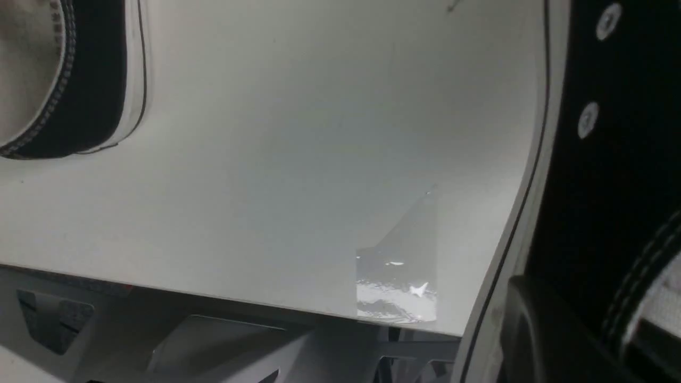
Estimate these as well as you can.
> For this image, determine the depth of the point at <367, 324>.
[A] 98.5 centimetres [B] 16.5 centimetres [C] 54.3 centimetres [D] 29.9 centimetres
D
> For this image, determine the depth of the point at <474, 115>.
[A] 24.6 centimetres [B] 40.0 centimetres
A
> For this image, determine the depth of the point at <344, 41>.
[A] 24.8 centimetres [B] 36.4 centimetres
A
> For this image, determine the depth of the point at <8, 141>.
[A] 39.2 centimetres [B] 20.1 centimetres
B
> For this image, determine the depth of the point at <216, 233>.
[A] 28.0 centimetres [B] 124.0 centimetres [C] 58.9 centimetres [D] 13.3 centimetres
A
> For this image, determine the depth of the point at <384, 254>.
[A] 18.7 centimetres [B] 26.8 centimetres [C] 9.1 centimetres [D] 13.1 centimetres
B
